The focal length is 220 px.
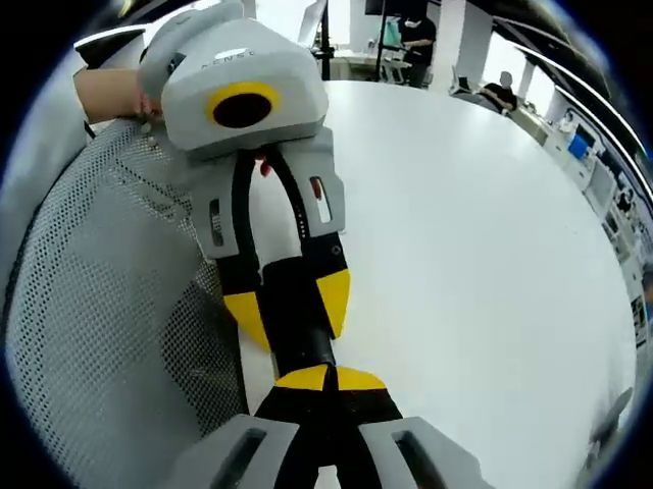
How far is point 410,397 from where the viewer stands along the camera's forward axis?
12.1 centimetres

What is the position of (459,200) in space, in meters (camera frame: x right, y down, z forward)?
(0.164, -0.074, 0.224)

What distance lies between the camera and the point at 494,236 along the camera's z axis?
0.196m

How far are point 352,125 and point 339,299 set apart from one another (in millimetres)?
312

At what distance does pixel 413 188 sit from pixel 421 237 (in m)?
0.073

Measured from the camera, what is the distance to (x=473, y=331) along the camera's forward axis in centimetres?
14.4

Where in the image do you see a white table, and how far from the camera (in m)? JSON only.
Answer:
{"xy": [460, 255], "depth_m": 0.183}

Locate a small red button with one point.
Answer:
(264,169)

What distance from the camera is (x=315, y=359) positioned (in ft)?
0.422

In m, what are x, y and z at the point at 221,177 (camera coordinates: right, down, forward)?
(-0.059, -0.046, 0.104)

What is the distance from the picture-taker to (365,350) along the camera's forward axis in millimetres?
141

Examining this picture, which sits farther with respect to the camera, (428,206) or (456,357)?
(428,206)

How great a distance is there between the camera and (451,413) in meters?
0.111

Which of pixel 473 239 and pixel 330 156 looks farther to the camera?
pixel 473 239

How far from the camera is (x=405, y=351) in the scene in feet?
0.458

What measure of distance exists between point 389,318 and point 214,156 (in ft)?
0.521

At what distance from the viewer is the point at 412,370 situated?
0.132m

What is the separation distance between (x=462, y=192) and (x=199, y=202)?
0.288 metres

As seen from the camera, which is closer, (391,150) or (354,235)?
(354,235)
